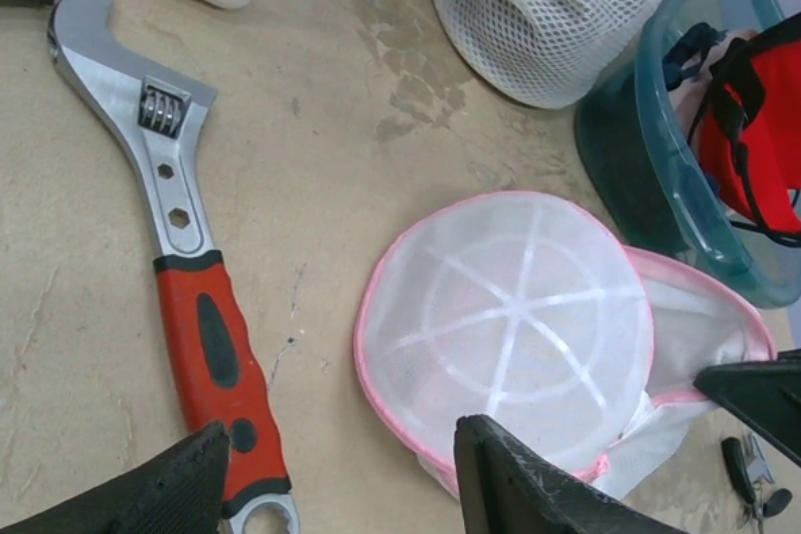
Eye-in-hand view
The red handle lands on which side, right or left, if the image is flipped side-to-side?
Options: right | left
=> right
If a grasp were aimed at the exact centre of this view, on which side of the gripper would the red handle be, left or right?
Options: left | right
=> left
